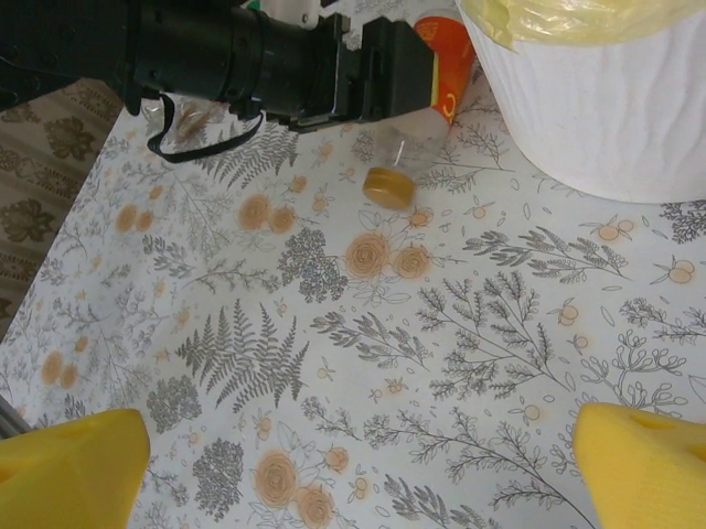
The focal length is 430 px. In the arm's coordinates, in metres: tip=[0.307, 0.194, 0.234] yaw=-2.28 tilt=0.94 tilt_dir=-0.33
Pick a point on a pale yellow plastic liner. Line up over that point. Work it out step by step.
Pale yellow plastic liner: at (565, 22)
Where the gripper would land: (514, 440)
Error right in the picture ≈ 0.066 m
Error up in the picture ≈ 0.134 m
Picture right, in the arm's axes = (cos(yaw), sin(yaw)) = (cos(-2.28), sin(-2.28)) = (-0.651, -0.759)
Picture up, in the arm's axes = (-sin(yaw), cos(yaw)) = (0.759, -0.651)
Move = error right * picture right + error up * picture up = 0.066 * (-0.651, -0.759) + 0.134 * (0.759, -0.651) = (0.059, -0.137) m
Goal = tip + move = (0.307, 0.194) + (0.059, -0.137) = (0.366, 0.057) m
Length of the move = sqrt(0.059^2 + (-0.137)^2) = 0.149 m
Already lined up (within 0.02 m)? 0.149 >= 0.02, so no
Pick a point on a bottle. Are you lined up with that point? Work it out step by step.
Bottle: at (410, 140)
Where the gripper would land: (514, 440)
Error right in the picture ≈ -0.037 m
Error up in the picture ≈ 0.218 m
Picture right, in the arm's axes = (cos(yaw), sin(yaw)) = (cos(-2.28), sin(-2.28)) = (-0.651, -0.759)
Picture up, in the arm's axes = (-sin(yaw), cos(yaw)) = (0.759, -0.651)
Move = error right * picture right + error up * picture up = -0.037 * (-0.651, -0.759) + 0.218 * (0.759, -0.651) = (0.190, -0.114) m
Goal = tip + move = (0.307, 0.194) + (0.190, -0.114) = (0.497, 0.080) m
Length of the move = sqrt(0.190^2 + (-0.114)^2) = 0.222 m
Lined up (within 0.02 m)? 0.222 >= 0.02, so no
